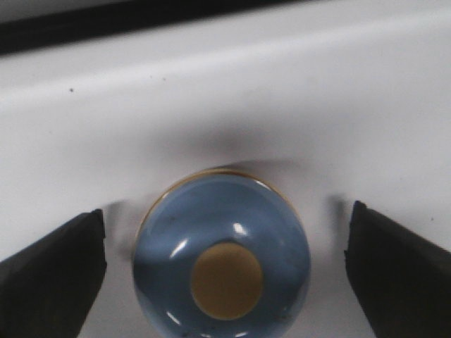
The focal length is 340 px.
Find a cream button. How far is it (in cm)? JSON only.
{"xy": [227, 280], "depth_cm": 9.7}
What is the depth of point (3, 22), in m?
0.14
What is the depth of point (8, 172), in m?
0.14
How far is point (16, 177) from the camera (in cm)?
13.9
